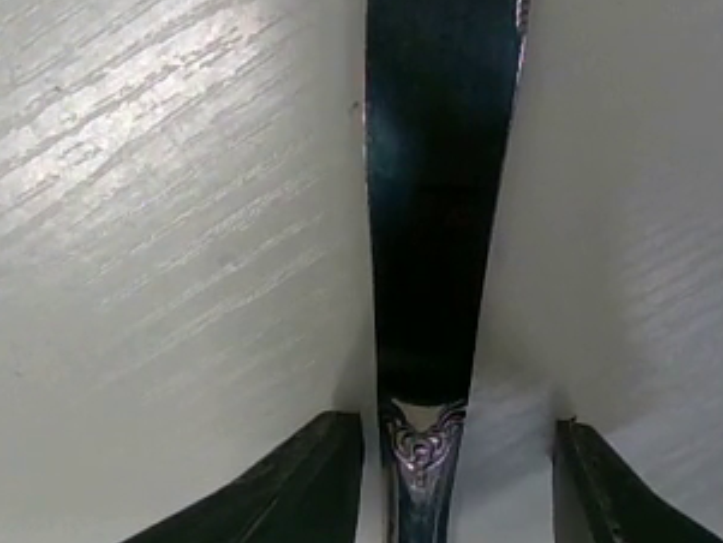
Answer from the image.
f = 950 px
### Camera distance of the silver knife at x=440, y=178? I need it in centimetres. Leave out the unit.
12.7

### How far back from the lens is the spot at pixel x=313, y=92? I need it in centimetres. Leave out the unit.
12.8

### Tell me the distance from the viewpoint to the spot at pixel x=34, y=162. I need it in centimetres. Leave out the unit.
13.7

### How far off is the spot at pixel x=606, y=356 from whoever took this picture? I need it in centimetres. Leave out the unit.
14.0

